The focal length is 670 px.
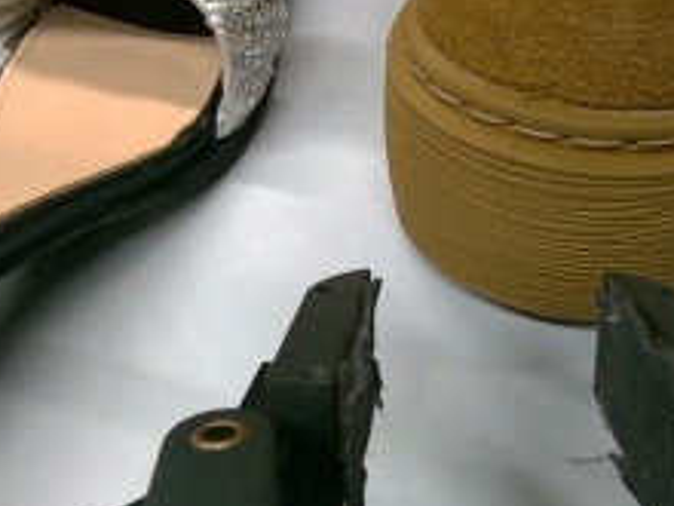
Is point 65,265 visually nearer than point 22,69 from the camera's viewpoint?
Yes

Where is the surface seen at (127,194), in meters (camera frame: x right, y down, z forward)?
(-0.048, -0.013, 0.164)

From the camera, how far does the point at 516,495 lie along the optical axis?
118 millimetres

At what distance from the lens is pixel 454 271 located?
0.458ft

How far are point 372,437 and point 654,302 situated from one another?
67 millimetres

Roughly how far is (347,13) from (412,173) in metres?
0.109

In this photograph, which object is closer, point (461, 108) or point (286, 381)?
point (286, 381)

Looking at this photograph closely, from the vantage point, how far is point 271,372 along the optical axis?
0.240 ft

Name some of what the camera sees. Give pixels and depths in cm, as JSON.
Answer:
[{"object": "upright tan boot", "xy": [638, 84], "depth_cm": 9.9}]

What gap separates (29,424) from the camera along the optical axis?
0.152 m

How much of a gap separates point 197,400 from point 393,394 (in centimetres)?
4.2

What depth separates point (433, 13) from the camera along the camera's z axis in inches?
4.62

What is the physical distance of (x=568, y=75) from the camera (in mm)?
102

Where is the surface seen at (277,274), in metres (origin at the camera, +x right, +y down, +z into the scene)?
(-0.014, 0.005, 0.162)

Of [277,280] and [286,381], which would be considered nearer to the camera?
[286,381]

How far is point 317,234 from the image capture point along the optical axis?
0.549ft

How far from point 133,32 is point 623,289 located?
17.4cm

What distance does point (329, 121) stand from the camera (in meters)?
0.192
